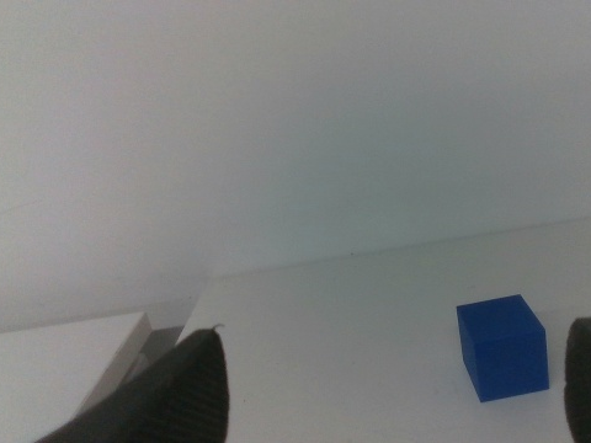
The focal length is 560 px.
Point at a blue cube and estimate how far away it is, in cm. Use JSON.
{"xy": [502, 331], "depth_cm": 37.9}
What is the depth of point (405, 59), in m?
0.572
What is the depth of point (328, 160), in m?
0.611
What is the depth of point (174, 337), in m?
0.636
